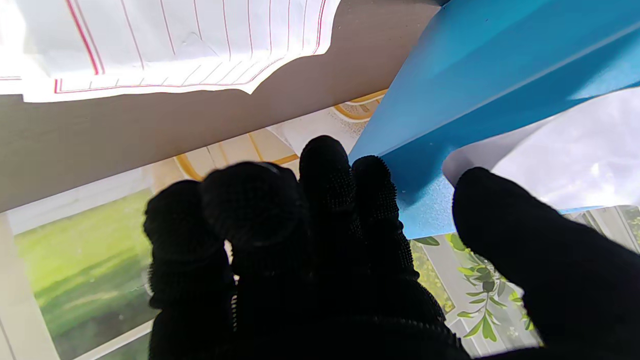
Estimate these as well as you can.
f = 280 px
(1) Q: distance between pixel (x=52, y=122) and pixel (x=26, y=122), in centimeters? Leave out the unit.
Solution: 1.6
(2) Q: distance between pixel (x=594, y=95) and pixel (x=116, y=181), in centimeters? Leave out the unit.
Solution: 50.8
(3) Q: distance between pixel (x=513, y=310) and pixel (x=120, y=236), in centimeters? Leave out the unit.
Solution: 64.7
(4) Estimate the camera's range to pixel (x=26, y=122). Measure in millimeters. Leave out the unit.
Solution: 212
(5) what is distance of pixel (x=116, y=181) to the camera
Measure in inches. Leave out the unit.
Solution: 16.3
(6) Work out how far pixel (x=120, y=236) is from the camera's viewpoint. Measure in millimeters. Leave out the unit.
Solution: 395
